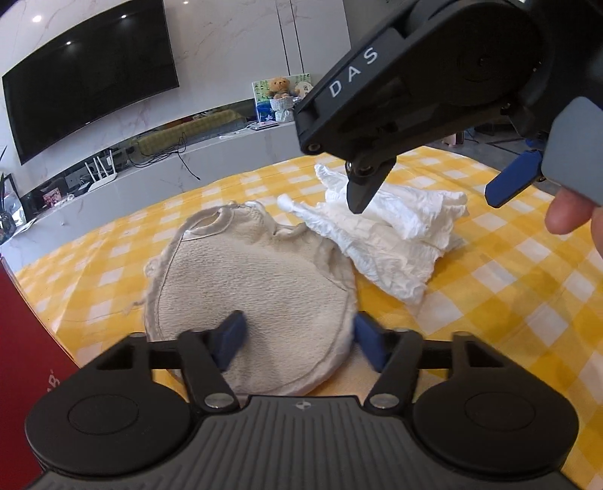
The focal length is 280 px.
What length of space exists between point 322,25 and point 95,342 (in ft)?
6.370

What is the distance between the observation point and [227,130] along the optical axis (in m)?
1.528

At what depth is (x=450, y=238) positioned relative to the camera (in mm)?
208

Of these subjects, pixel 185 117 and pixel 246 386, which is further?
pixel 185 117

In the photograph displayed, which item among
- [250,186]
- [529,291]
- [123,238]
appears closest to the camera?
[529,291]

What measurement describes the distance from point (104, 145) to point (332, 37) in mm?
1558

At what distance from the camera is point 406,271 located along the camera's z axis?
0.168 m

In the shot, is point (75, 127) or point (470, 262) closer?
point (470, 262)

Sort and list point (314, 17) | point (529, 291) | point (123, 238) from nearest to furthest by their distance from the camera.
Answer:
1. point (529, 291)
2. point (123, 238)
3. point (314, 17)

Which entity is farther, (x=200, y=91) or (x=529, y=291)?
(x=200, y=91)

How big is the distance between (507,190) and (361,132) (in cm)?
10.6

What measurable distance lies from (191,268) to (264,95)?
1.620m

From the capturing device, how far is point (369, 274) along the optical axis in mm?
170

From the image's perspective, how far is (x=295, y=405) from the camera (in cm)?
6.1

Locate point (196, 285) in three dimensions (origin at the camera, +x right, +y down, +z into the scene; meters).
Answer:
(-0.061, 0.017, 0.155)

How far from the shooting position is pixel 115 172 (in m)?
1.304

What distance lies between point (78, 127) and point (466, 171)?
1766 mm

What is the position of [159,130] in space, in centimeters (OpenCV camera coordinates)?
(-82.7, -72.6, 137.8)

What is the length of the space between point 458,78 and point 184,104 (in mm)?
1687

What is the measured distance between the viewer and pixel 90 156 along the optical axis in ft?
4.134

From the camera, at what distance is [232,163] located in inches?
55.71

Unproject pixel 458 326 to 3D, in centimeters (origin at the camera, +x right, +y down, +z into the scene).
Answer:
(9.1, 4.1, 14.4)

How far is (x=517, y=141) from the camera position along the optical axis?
5.867 feet
